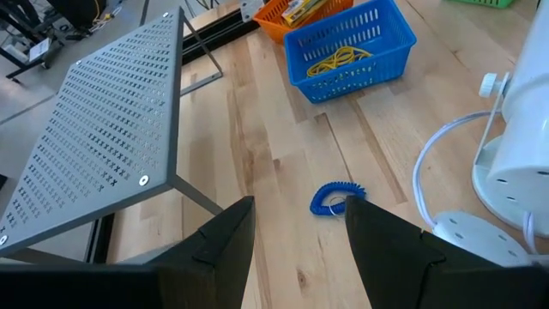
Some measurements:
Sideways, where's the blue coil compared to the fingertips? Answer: 0.071 m to the right
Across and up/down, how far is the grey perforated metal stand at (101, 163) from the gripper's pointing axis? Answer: 0.187 m to the left, then 0.045 m down
